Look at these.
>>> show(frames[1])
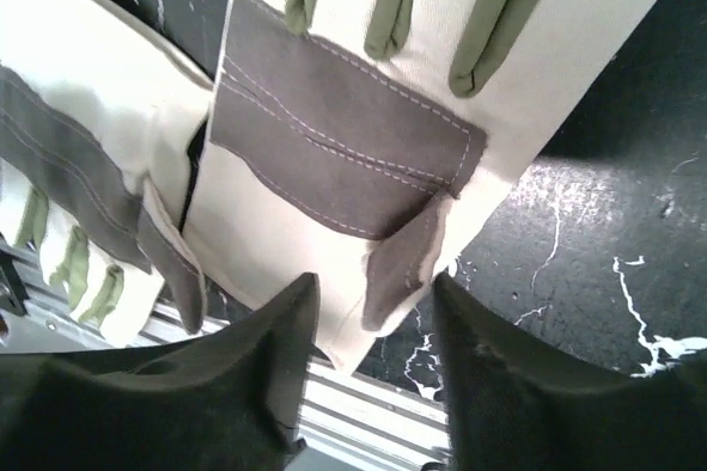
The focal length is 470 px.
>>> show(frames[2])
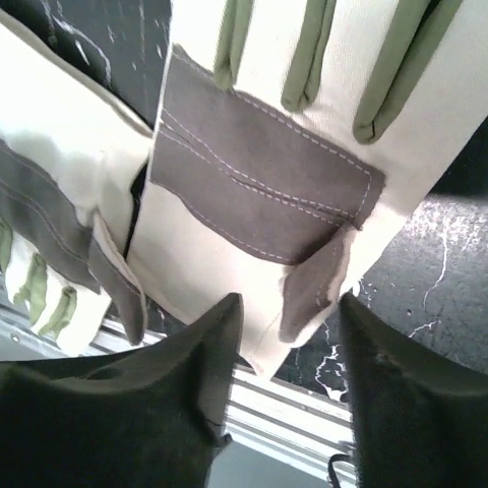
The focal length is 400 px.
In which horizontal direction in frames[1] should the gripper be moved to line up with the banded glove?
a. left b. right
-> a
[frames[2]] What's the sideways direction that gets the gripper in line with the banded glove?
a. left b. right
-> a
